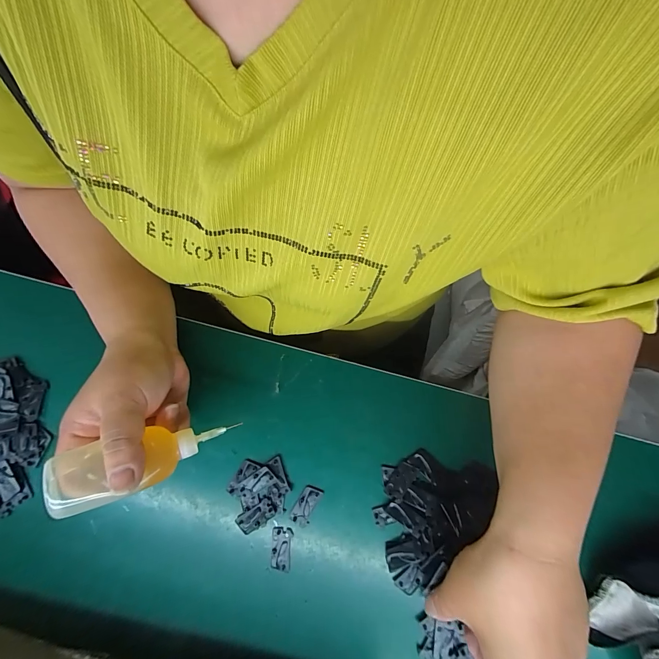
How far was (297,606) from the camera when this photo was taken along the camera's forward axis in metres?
0.29

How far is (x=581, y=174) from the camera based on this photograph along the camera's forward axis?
143mm

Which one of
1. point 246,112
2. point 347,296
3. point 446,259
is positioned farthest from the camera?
point 347,296

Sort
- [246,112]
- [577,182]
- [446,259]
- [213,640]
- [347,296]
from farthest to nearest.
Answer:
1. [213,640]
2. [347,296]
3. [446,259]
4. [246,112]
5. [577,182]

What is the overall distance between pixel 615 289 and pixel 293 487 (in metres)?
0.28

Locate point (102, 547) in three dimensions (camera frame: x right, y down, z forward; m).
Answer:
(-0.206, 0.197, 0.304)

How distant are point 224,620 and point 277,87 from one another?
0.39 metres

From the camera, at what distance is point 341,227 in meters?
0.19

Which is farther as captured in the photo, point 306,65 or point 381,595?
point 381,595

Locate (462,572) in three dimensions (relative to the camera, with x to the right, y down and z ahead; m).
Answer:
(0.090, 0.163, 0.226)

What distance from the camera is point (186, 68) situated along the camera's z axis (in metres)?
0.17

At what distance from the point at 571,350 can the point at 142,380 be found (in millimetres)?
305

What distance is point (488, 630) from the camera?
0.661ft

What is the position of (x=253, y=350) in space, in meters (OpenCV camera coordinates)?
(-0.076, 0.021, 0.332)

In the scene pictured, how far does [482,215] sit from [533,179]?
0.03 metres

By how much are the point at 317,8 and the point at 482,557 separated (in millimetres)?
305

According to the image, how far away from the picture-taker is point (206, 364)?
322mm

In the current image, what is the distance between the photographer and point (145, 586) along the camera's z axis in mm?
296

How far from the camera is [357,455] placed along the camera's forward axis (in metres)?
0.31

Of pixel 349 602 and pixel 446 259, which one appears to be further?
pixel 349 602

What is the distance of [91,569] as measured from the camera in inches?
11.89

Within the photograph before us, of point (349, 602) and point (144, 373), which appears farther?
point (349, 602)

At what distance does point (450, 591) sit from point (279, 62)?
13.15 inches
